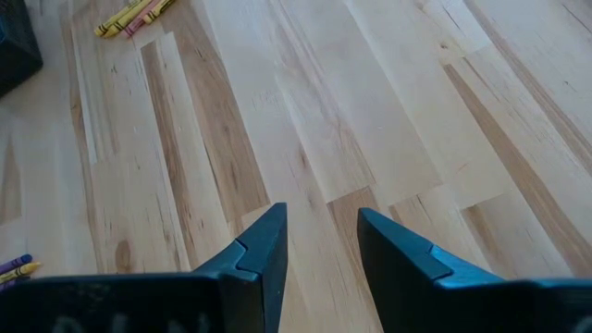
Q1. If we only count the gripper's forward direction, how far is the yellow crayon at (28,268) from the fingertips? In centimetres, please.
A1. 14.7 cm.

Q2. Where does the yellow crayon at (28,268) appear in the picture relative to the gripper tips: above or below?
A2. Below.

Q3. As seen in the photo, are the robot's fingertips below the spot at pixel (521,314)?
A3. No.

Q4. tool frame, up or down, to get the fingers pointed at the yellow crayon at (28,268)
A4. Down.

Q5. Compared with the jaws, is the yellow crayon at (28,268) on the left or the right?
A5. Left.

